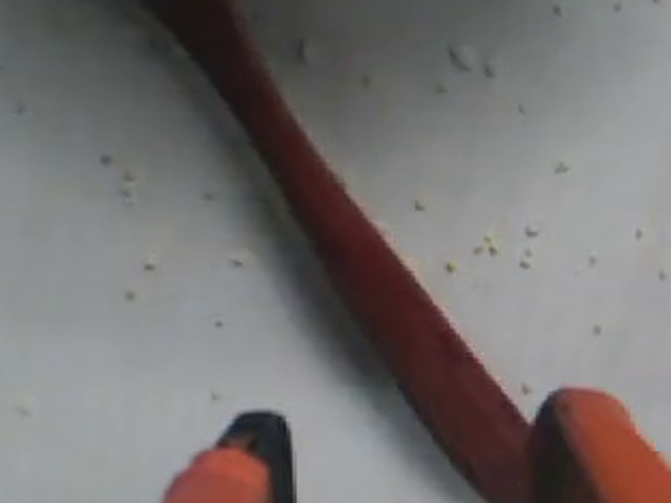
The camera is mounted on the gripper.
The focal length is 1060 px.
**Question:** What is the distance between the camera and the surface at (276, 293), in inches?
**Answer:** Approximately 6.9 inches.

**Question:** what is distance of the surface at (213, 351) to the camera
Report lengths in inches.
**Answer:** Approximately 6.9 inches.

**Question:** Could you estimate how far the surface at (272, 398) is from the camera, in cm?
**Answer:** Approximately 18.0 centimeters.

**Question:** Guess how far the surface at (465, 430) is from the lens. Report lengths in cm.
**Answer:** Approximately 17.9 centimeters.

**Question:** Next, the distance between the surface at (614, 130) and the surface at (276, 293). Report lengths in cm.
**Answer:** Approximately 6.2 centimeters.

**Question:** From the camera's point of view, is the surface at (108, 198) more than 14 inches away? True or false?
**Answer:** False.

